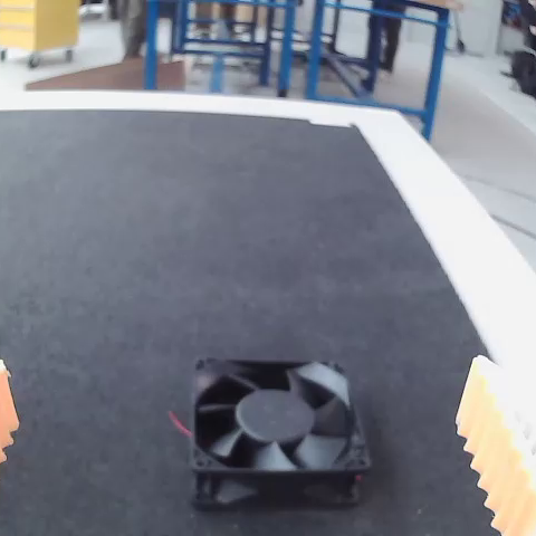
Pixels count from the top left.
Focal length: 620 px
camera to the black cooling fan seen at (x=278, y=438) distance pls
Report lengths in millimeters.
Its depth is about 320 millimeters.

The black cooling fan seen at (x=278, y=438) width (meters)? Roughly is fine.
My estimate is 0.09 meters.

